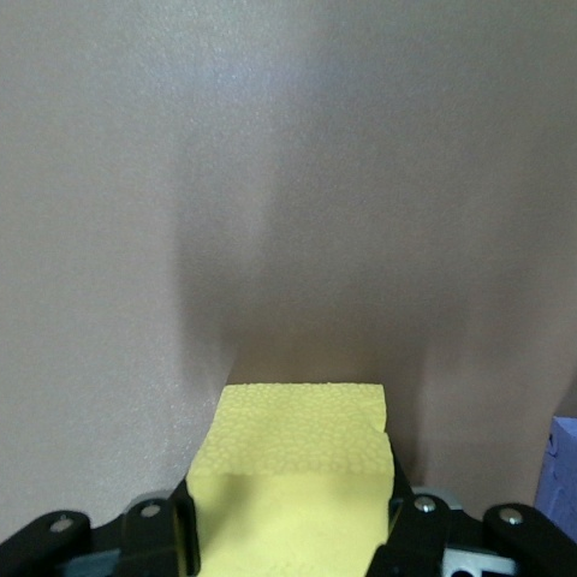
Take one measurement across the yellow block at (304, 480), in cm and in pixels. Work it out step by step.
True span ≈ 5.2 cm
Endpoints: (188, 480), (392, 480)
Span in pixels = 392 - 188 = 204 px
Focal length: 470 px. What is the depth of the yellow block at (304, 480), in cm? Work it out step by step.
Distance = focal length · true span / span in pixels = 470 · 5.2 / 204 = 12.0 cm
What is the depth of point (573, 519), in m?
0.166
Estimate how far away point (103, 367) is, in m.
0.172
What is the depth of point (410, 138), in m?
0.164
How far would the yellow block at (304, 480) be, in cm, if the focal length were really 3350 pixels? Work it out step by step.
Distance = focal length · true span / span in pixels = 3350 · 5.2 / 204 = 85.4 cm
